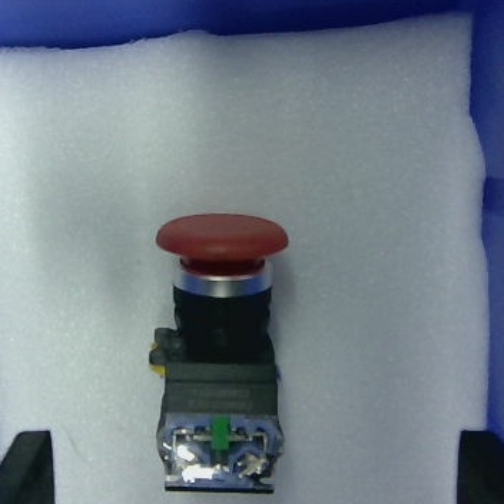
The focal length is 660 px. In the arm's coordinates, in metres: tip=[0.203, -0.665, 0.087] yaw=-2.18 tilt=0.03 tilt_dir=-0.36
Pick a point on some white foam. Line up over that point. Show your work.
White foam: pixel (338, 135)
Where the gripper would land: (255, 398)
Error right in the image ≈ 0.029 m
Error up in the image ≈ 0.075 m
Image right, in the arm's axes = (cos(yaw), sin(yaw)) = (cos(-2.18), sin(-2.18)) = (-0.572, -0.820)
Image up, in the arm's axes = (-sin(yaw), cos(yaw)) = (0.820, -0.572)
Move = error right · image right + error up · image up = 0.029 · (-0.572, -0.820) + 0.075 · (0.820, -0.572) = (0.045, -0.067) m
Goal = tip + move = (0.203, -0.665) + (0.045, -0.067) = (0.248, -0.732) m
Length of the move = √(0.045² + (-0.067)²) = 0.081 m
Lined up before the move (within 0.02 m)? 0.081 ≥ 0.02, so no
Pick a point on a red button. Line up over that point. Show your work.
Red button: pixel (214, 242)
Where the gripper would land: (255, 398)
Error right in the image ≈ -0.010 m
Error up in the image ≈ 0.046 m
Image right, in the arm's axes = (cos(yaw), sin(yaw)) = (cos(-2.18), sin(-2.18)) = (-0.572, -0.820)
Image up, in the arm's axes = (-sin(yaw), cos(yaw)) = (0.820, -0.572)
Move = error right · image right + error up · image up = -0.010 · (-0.572, -0.820) + 0.046 · (0.820, -0.572) = (0.043, -0.018) m
Goal = tip + move = (0.203, -0.665) + (0.043, -0.018) = (0.246, -0.683) m
Length of the move = √(0.043² + (-0.018)²) = 0.047 m
Lined up before the move (within 0.02 m)? 0.047 ≥ 0.02, so no
